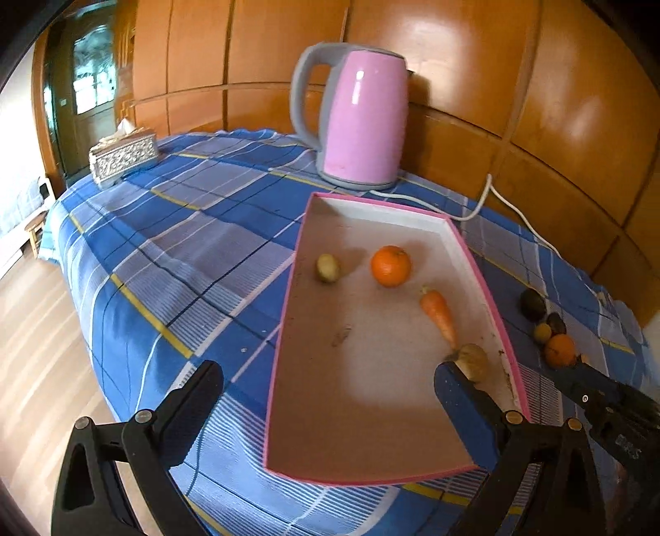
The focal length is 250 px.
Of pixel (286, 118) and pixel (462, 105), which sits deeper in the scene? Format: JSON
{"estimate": "pixel (286, 118)"}
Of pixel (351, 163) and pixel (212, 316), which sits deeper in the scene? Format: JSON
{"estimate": "pixel (351, 163)"}
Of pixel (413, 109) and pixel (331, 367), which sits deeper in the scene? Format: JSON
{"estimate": "pixel (413, 109)"}
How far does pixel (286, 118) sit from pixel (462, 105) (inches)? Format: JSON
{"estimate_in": 17}
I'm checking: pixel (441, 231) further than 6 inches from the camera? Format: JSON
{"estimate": true}
